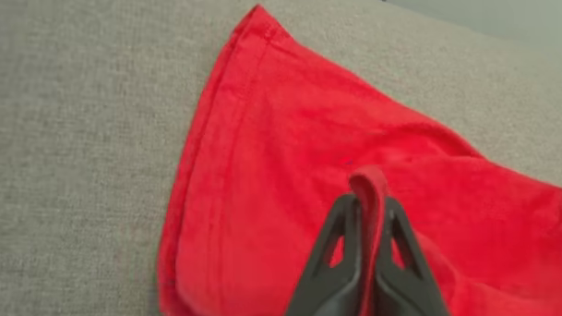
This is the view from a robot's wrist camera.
> how far is pixel <441, 139> from pixel <139, 289> in real life
Estimated: 18.3 centimetres.
> how far is pixel <289, 24> from pixel <220, 10> in real life
Estimated: 4.5 centimetres.
> how far is pixel <531, 295> from pixel <89, 261> in real life
Estimated: 20.4 centimetres.
> Pixel <89, 261> or pixel <531, 295>, farther from camera?
Pixel <531, 295> is deeper.
> Estimate depth: pixel <220, 10>.
Depth: 28.1 centimetres.
> Pixel <139, 289>: less than 7 centimetres from camera?
no
> How far into the scene is pixel <65, 35>, counting from the camera?
Depth: 23.1 centimetres.
> How far is pixel <441, 139> from where the picture was taken?
Its depth is about 26.1 centimetres.
